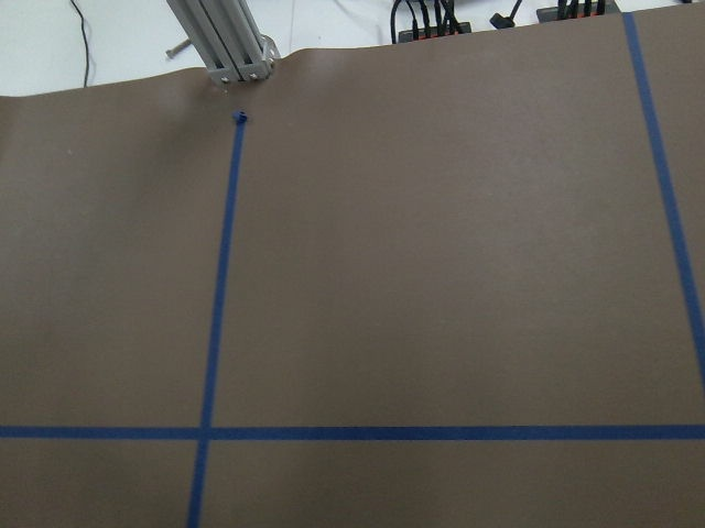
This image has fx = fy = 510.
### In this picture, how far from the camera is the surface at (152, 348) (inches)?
18.5 in

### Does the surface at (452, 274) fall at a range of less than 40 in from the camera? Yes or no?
yes

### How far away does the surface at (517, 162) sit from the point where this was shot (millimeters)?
470 mm

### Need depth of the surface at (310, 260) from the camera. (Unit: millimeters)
472 mm

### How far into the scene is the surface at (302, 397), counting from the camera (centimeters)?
42.7 cm

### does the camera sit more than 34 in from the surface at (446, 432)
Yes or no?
no

